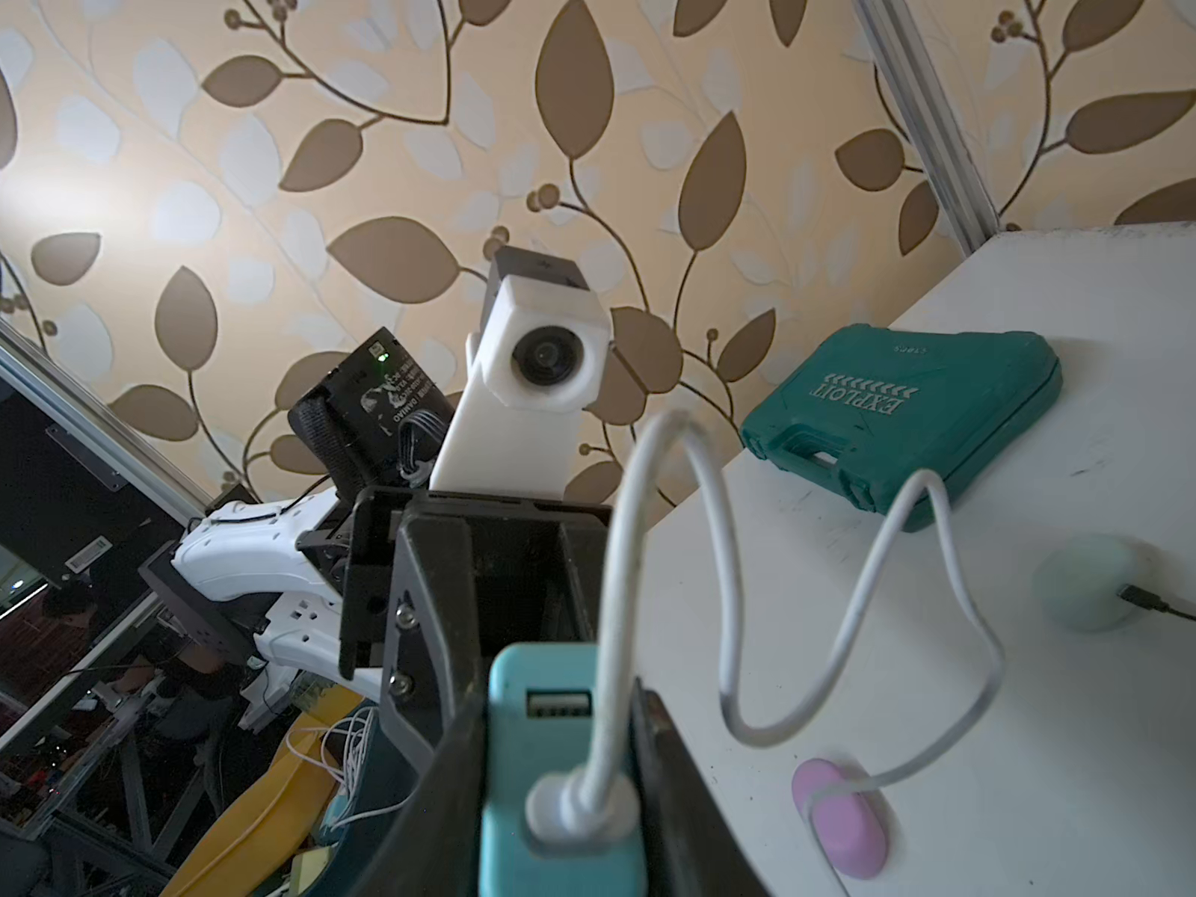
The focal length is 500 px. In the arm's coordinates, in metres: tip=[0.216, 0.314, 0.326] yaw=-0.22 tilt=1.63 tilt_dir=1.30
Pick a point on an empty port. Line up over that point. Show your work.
Empty port: at (557, 702)
Spot straight below the gripper: (554, 726)
Offset right in the picture ≈ 0.007 m
Offset up in the picture ≈ -0.003 m
Picture right, in the arm's axes = (cos(yaw), sin(yaw)) = (cos(-0.22), sin(-0.22)) = (0.976, -0.218)
Picture up, in the arm's axes = (-sin(yaw), cos(yaw)) = (0.218, 0.976)
Move = offset right · picture right + offset up · picture up = 0.007 · (0.976, -0.218) + (-0.003) · (0.218, 0.976) = (0.006, -0.004) m
Target = tip + move = (0.216, 0.314) + (0.006, -0.004) = (0.222, 0.310) m
Distance to move = √(0.006² + (-0.004)²) = 0.007 m
Lined up to begin with (within 0.02 m)? 0.007 < 0.02, so yes
